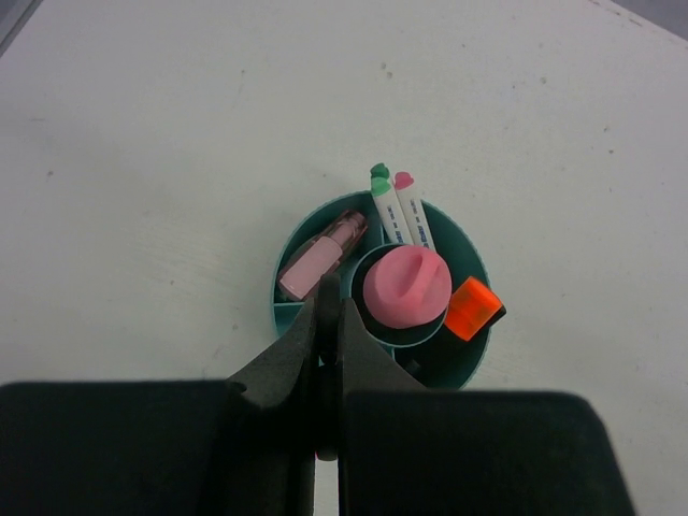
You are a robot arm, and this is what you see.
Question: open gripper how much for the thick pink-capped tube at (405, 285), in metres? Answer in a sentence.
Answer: From the image, the width of the thick pink-capped tube at (405, 285) is estimated at 0.046 metres.

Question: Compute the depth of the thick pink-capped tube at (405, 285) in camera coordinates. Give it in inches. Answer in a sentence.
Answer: The range from the camera to the thick pink-capped tube at (405, 285) is 8.1 inches.

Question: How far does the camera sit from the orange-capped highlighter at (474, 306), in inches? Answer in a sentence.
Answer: The orange-capped highlighter at (474, 306) appears at a camera distance of 10.1 inches.

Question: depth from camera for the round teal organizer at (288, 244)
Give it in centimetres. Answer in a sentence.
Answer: The round teal organizer at (288, 244) is at a depth of 26.5 centimetres.

